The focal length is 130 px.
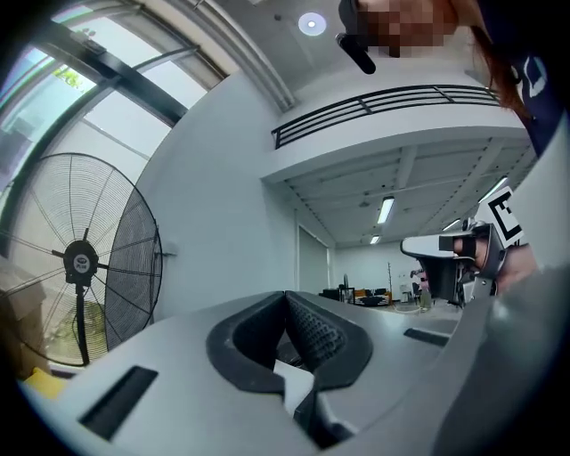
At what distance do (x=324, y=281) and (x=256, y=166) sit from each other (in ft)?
16.199

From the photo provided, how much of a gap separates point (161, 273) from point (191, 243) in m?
0.321

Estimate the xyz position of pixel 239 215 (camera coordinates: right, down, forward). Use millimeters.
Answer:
(-510, -120, 1479)

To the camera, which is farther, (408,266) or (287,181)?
(408,266)

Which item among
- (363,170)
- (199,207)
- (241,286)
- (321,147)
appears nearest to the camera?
(199,207)

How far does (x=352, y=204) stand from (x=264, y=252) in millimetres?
2560

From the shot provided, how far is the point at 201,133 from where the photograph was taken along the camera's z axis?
3.612 ft

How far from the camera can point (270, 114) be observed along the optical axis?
2.582m

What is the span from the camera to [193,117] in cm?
100.5

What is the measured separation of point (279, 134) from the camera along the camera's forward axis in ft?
7.912

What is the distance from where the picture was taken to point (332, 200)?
304.7 centimetres

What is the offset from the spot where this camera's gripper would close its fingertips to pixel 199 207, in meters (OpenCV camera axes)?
(-0.749, -0.207, 0.947)

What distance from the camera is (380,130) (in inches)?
47.87

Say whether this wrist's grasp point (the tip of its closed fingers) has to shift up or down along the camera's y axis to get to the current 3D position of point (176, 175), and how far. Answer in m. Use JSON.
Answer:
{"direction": "up", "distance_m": 0.457}

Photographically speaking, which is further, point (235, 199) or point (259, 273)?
point (259, 273)

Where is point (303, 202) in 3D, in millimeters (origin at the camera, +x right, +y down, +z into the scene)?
(451, -552, 3176)

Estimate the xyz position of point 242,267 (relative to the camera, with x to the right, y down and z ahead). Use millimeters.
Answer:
(-455, 460, 1404)

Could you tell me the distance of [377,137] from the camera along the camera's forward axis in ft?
4.012

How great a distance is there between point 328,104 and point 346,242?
18.315 ft

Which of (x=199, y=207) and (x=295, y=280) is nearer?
(x=199, y=207)

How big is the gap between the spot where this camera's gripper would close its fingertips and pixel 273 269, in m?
1.925

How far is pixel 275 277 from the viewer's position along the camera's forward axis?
1.941 meters

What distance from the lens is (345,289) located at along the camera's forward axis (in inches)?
144.36

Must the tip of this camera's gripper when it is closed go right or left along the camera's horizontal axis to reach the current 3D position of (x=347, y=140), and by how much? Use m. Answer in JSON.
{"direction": "right", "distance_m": 0.771}

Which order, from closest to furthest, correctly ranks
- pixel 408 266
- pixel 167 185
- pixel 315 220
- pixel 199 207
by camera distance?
pixel 167 185, pixel 199 207, pixel 315 220, pixel 408 266

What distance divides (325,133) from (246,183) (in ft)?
4.249

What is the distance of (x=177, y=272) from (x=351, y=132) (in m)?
2.321
